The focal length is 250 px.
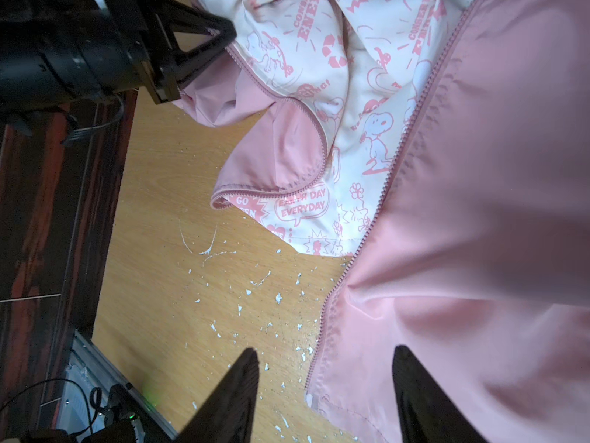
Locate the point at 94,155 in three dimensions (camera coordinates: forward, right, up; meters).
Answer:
(0.601, -0.438, 0.137)

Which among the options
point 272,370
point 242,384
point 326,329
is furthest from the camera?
point 272,370

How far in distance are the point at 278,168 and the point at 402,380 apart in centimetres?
24.2

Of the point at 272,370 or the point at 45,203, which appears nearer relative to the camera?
the point at 272,370

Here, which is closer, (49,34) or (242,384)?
(242,384)

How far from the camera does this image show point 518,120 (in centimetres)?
13.8

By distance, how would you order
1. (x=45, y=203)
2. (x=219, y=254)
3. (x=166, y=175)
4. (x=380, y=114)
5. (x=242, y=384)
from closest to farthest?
(x=242, y=384) < (x=380, y=114) < (x=219, y=254) < (x=166, y=175) < (x=45, y=203)

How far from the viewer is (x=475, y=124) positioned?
6.11 inches

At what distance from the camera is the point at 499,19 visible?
143 millimetres

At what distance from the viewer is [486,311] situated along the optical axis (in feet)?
0.481

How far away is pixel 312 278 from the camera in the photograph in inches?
10.97

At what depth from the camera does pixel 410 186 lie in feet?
0.604

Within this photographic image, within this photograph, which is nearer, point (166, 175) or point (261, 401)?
point (261, 401)

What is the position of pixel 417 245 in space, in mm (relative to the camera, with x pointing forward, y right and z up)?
(180, 95, -17)

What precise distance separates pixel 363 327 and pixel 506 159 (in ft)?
0.557

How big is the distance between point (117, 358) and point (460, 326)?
0.600m

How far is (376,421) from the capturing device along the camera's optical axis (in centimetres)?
21.5

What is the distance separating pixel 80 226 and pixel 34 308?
167 mm

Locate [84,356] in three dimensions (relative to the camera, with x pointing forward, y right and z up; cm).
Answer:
(58.8, -44.6, -27.0)

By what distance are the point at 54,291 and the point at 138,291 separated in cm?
24.0

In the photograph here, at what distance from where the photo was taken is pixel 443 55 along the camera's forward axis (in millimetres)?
162

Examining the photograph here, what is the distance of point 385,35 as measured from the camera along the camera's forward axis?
0.207 metres

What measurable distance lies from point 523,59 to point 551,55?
0.043ft
